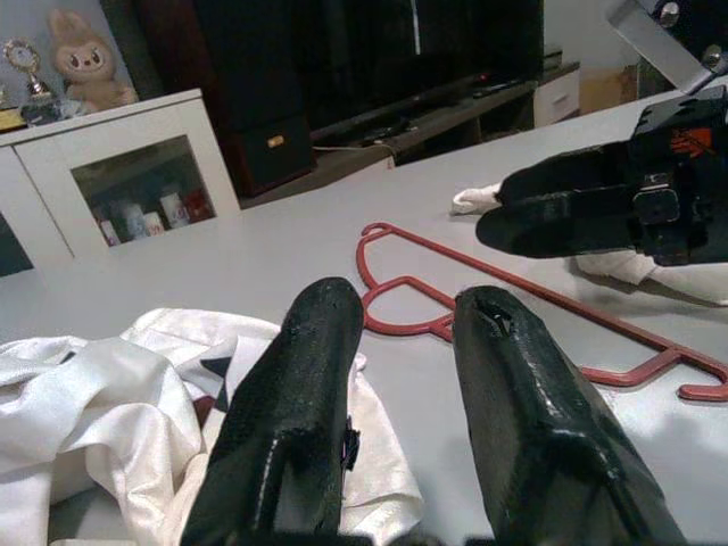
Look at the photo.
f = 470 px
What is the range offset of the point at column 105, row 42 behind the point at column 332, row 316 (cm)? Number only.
104.3
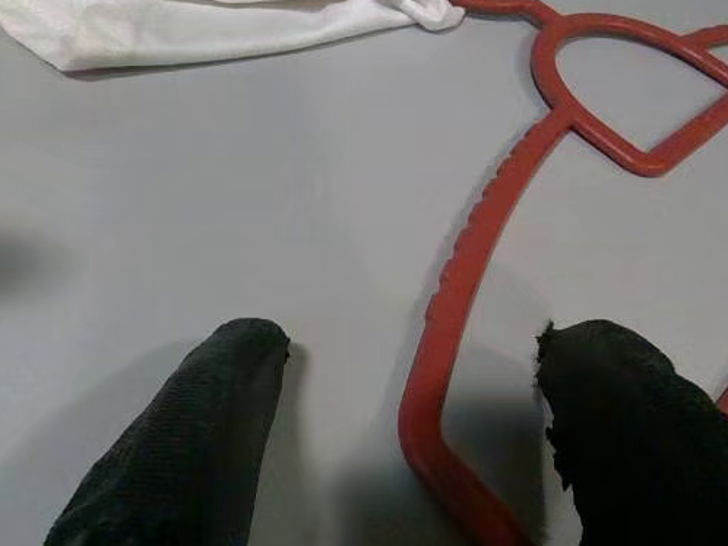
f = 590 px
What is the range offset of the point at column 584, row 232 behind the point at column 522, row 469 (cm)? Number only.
3.8
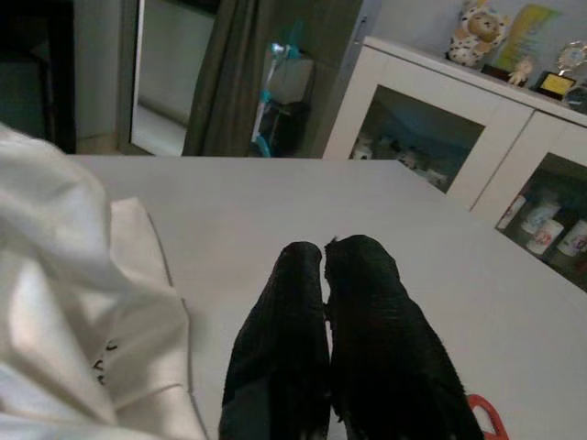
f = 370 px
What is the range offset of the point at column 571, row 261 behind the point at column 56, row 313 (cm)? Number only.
78.3
